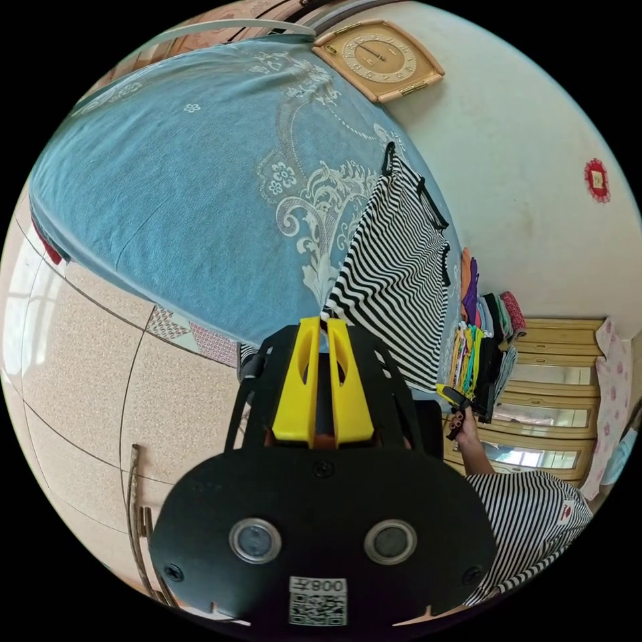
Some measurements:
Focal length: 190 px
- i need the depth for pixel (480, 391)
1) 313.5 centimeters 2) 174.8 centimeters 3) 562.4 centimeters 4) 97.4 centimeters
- 4
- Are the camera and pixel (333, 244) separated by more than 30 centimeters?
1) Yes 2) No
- 1
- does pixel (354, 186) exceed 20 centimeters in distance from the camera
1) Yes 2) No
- 1
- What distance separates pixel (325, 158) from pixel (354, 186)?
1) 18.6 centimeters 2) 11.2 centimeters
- 2
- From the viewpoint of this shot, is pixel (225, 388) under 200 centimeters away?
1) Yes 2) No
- 1
